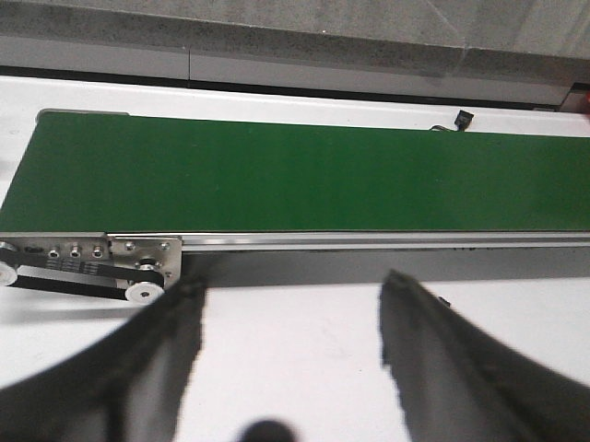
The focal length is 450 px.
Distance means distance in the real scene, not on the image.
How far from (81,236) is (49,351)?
89 mm

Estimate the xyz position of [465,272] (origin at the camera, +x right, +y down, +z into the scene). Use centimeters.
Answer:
(16.9, 7.1, 45.4)

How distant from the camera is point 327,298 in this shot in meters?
0.405

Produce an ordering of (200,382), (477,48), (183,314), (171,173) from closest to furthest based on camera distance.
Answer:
(183,314) → (200,382) → (171,173) → (477,48)

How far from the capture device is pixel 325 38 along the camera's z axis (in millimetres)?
588

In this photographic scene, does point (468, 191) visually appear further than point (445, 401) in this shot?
Yes

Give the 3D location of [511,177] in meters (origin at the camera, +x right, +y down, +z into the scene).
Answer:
(0.218, -0.024, 0.460)

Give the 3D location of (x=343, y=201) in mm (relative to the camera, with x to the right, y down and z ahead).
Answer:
(42, 1, 396)

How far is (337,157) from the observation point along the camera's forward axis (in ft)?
1.444

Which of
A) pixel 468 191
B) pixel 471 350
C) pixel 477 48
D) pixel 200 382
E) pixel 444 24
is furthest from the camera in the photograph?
pixel 444 24

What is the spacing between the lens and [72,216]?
0.334 m

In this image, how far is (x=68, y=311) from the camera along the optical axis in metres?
0.355

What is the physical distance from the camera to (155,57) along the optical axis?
58.4 cm

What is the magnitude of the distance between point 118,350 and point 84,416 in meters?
0.019

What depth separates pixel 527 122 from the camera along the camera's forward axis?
2.281 ft

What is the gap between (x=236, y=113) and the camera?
59.2 centimetres

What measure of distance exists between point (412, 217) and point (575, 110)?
530mm

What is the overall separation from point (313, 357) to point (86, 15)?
0.459 m

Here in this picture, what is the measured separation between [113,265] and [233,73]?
0.360 m

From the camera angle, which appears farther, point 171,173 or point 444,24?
point 444,24

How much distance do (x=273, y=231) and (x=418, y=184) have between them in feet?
0.513

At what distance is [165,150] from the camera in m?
0.406

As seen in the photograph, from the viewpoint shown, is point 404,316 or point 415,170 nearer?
point 404,316
